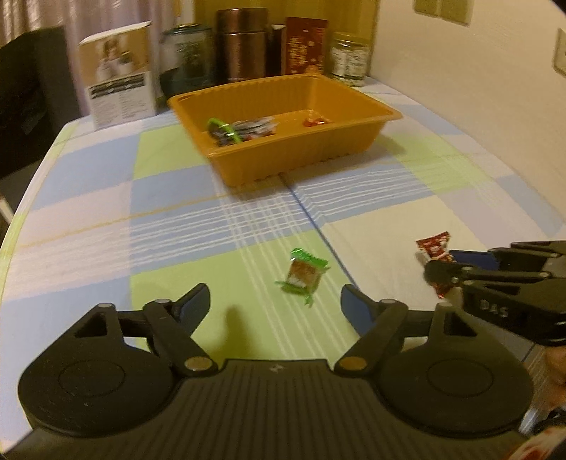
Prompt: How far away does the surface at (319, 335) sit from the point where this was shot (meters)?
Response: 0.178 m.

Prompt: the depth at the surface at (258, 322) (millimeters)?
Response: 185 mm.

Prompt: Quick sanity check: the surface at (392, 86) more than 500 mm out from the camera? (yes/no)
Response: Yes.

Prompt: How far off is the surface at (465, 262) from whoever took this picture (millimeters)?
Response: 178 mm.

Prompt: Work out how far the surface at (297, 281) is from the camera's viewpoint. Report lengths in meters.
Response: 0.196 m.

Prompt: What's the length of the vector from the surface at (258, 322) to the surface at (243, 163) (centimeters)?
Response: 15.8 cm.

